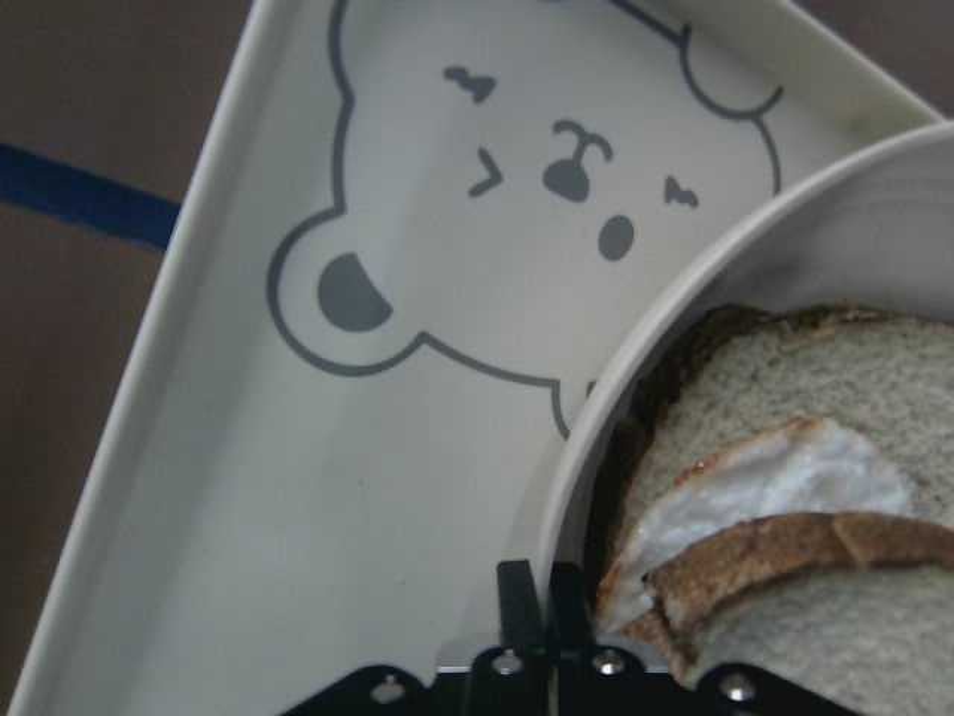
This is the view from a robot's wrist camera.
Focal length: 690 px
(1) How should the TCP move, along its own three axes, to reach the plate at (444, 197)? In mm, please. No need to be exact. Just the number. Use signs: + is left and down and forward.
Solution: [+21, -96, +16]
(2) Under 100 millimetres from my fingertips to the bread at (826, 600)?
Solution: Yes
